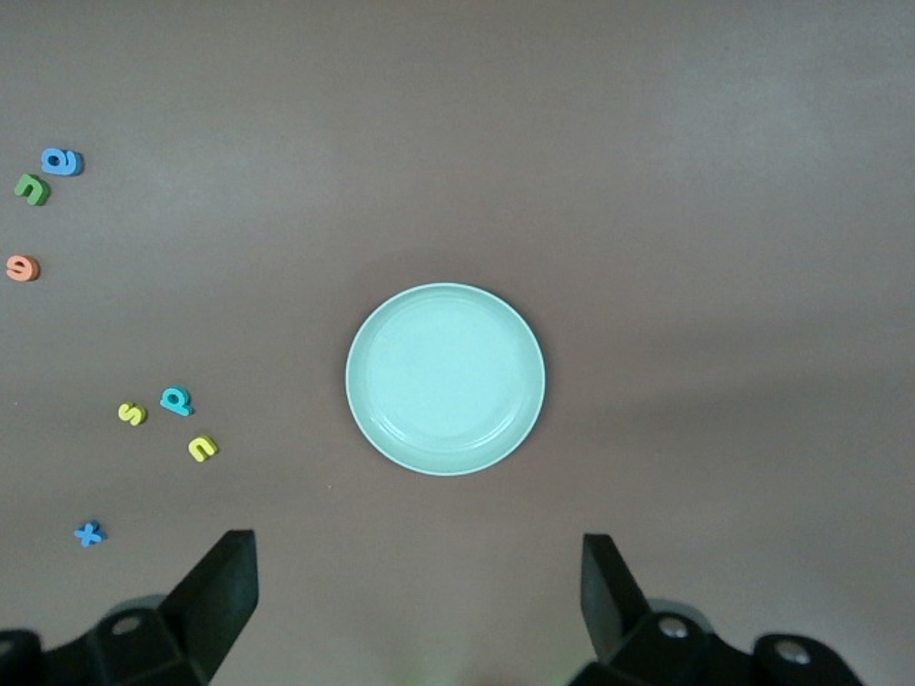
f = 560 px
Along the approach axis, how far is the blue plate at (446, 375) ahead of the jaws? Roughly is fine.
About 41 cm
